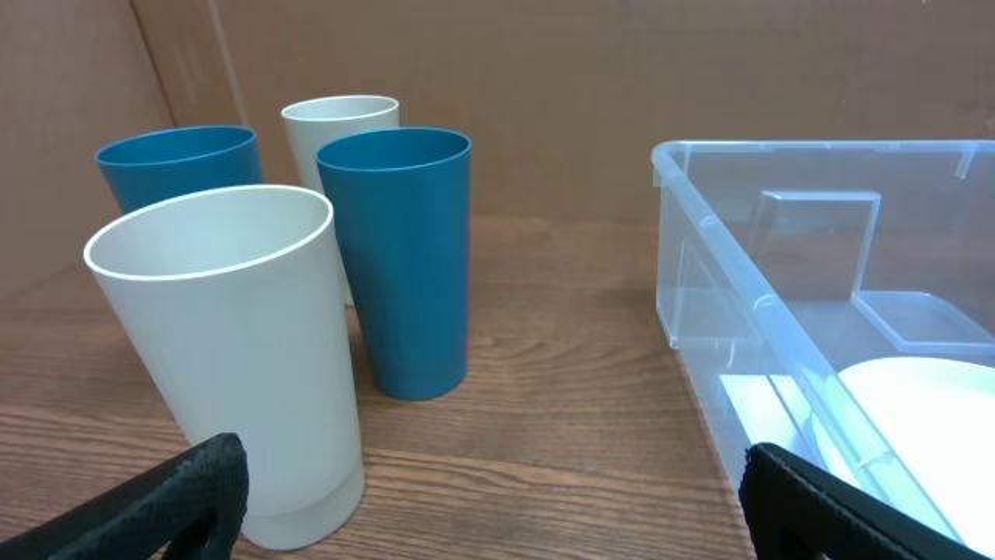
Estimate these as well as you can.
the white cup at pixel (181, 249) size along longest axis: 0.175 metres.
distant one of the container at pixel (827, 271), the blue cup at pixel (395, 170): The container.
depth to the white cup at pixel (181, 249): 0.230 metres.
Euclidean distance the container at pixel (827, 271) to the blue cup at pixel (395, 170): 0.371 metres.
